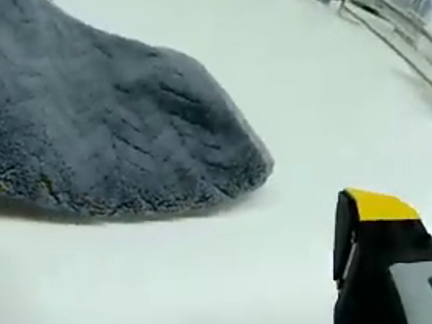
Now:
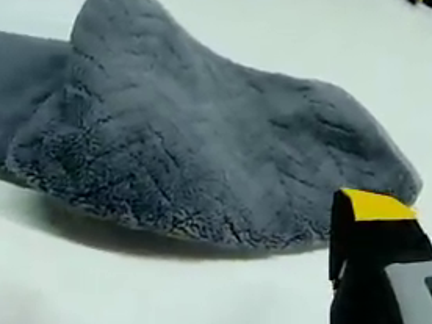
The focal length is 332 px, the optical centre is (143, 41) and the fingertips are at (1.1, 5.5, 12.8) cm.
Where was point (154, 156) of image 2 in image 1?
out of view
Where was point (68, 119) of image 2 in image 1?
out of view
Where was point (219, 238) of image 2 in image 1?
[36, 197]
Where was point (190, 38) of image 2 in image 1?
out of view
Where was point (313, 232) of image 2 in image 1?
[143, 201]
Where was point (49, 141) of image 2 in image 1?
out of view
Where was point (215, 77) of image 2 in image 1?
[60, 35]
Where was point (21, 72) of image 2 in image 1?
out of view
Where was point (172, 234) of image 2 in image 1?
out of view
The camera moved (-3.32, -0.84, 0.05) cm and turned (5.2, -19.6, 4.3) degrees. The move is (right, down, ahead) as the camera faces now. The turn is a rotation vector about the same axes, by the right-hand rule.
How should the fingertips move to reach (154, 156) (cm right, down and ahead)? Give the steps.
In image 1: out of view, so can't triangulate
Depth by eye ~ 15.5 cm
Right of the camera ~ 0.5 cm
Down from the camera ~ 5.6 cm
Offset = (right, down, depth) - fingertips = (0.5, 5.6, 15.5) - (1.1, 5.5, 12.8) = (-0.6, 0.1, 2.7) cm
Between the fingers? no
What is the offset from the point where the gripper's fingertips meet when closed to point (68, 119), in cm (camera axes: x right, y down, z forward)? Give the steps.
In image 1: out of view, so can't triangulate
Depth by eye ~ 16.2 cm
Right of the camera ~ -3.8 cm
Down from the camera ~ 4.0 cm
Offset = (right, down, depth) - fingertips = (-3.8, 4.0, 16.2) - (1.1, 5.5, 12.8) = (-4.9, -1.5, 3.4) cm
Between the fingers? no
